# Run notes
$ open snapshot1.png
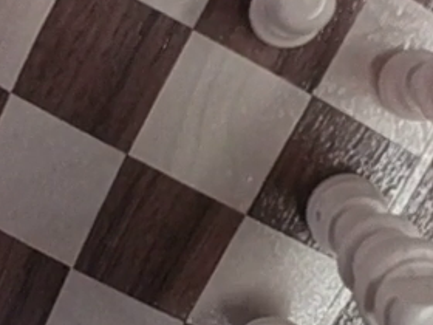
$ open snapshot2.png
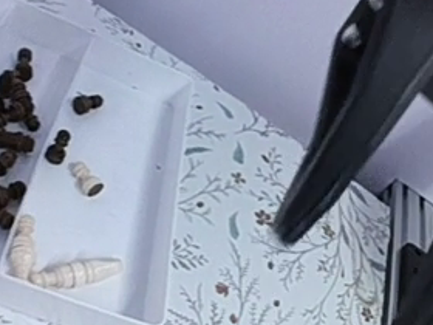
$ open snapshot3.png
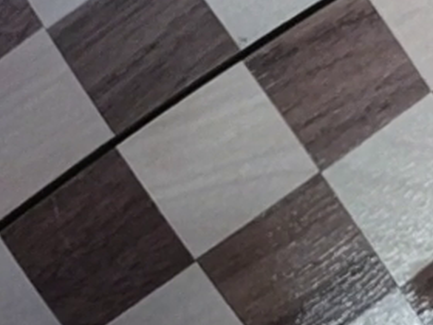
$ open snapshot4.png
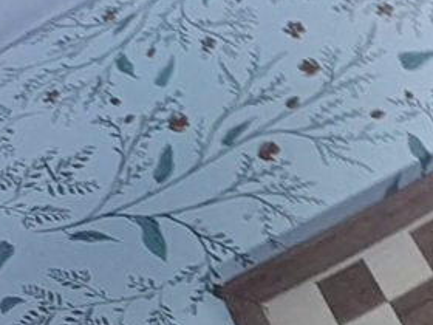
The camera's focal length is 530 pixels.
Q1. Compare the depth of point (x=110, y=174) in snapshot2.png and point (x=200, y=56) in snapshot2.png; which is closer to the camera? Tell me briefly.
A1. Pretty sure it's point (x=110, y=174) in snapshot2.png.

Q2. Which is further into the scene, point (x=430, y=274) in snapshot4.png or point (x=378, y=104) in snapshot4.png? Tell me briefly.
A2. Point (x=378, y=104) in snapshot4.png is deeper.

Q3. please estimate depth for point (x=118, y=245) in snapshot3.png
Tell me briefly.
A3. It's roughly 10.3 cm from the lens.

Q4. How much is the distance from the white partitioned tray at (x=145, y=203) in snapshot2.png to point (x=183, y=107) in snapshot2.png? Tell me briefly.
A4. Straight line: 11.4 cm.

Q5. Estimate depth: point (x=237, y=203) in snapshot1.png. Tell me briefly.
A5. Point (x=237, y=203) in snapshot1.png sits about 11.7 cm away.

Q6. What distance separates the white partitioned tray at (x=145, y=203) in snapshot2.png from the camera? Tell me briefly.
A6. Close to 40.7 cm.

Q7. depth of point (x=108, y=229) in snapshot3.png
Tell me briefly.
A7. The depth is 10.3 cm.

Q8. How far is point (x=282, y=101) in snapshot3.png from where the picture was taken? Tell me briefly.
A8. 10.5 cm.

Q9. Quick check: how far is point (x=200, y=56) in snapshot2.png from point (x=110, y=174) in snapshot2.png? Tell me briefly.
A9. About 25.8 cm apart.

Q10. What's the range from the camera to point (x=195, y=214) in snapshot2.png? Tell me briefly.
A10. 43.2 cm or so.

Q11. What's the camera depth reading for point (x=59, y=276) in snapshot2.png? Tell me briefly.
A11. I'd say 31.8 cm.

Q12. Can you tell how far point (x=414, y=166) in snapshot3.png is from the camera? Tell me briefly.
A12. Depth: 10.5 cm.

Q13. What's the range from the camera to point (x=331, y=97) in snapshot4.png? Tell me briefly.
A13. That's 36.8 cm.

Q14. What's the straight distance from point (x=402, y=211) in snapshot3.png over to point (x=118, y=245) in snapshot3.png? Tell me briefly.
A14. Roughly 5.9 cm.

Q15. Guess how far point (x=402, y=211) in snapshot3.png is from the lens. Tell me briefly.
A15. Roughly 10.5 cm.

